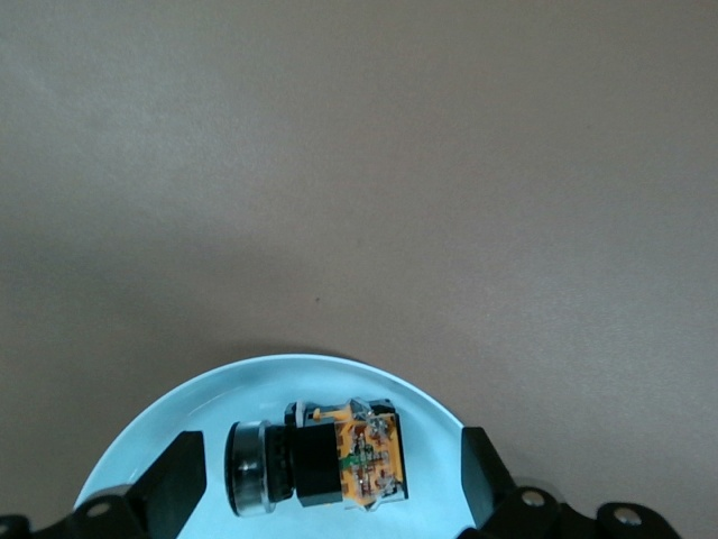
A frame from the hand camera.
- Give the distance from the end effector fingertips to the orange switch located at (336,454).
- 0.6 cm
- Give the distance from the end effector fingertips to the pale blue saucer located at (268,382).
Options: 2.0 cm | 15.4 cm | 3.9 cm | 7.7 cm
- 3.9 cm
